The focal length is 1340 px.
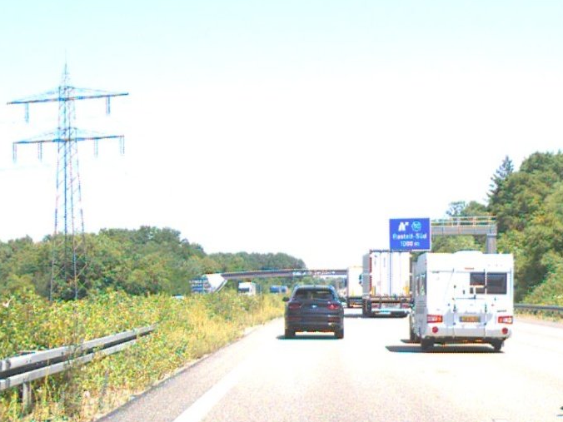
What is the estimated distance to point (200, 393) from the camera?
792 inches

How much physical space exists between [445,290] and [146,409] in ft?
55.5

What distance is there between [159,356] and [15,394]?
10321 millimetres

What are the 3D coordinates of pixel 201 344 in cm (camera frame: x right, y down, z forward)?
(-186, 300, 3178)

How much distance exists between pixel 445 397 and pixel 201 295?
2889cm

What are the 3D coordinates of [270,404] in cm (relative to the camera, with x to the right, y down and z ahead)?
(-15, 253, 1844)

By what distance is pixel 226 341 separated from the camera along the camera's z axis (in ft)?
126

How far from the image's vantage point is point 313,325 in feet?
141

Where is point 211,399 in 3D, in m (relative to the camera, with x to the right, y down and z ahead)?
(-0.99, 2.55, 19.14)

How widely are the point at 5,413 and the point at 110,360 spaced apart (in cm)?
621

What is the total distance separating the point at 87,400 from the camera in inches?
627

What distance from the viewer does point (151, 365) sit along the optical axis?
74.6 feet

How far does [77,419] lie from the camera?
51.6ft

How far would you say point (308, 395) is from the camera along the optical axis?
19876mm

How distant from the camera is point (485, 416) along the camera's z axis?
53.8 ft

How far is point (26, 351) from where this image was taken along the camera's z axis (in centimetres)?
1735
